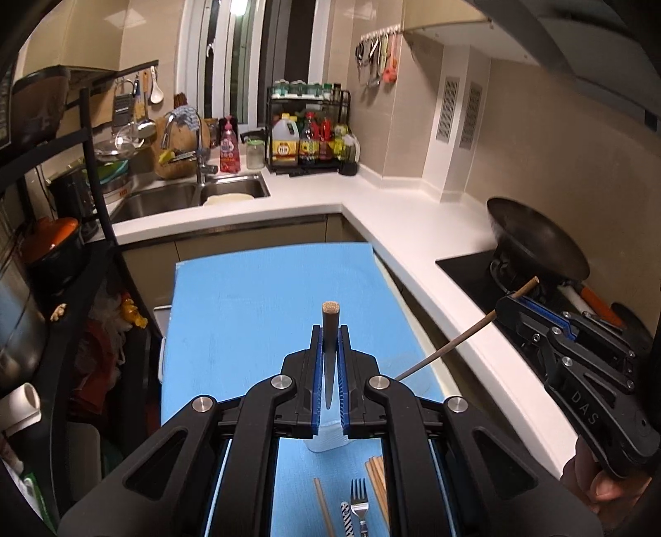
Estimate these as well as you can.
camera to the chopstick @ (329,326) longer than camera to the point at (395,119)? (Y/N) N
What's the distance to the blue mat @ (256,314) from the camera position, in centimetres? About 50 centimetres
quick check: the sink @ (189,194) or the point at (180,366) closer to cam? The point at (180,366)
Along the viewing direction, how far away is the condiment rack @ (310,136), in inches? About 42 inches
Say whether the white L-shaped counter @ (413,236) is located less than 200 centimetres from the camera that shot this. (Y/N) Y
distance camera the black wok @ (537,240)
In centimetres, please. About 56 centimetres
